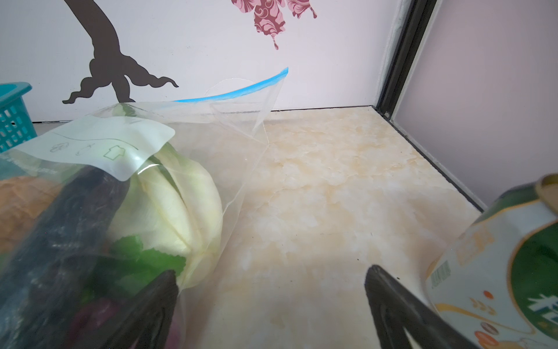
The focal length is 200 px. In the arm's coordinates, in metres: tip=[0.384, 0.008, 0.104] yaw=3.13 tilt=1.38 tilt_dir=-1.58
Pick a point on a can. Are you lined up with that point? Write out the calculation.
Can: at (491, 285)
Where the gripper would land if it went straight down: (272, 337)
Gap right in the image: about 0.132 m
Gap up in the image: about 0.006 m
Image right, in the arm's axes = (cos(yaw), sin(yaw)) = (cos(3.13), sin(3.13)) = (-1.000, 0.012)
Image up, in the arm's axes = (-sin(yaw), cos(yaw)) = (-0.012, -1.000)
Move = gap right * image right + gap up * image up = 0.132 * (-1.000, 0.012) + 0.006 * (-0.012, -1.000) = (-0.132, -0.004) m
Target = tip + move = (0.384, 0.008) + (-0.132, -0.004) = (0.252, 0.004) m
Distance to move = sqrt((-0.132)^2 + (-0.004)^2) = 0.132 m
Lined up (within 0.02 m)? 0.132 >= 0.02, so no
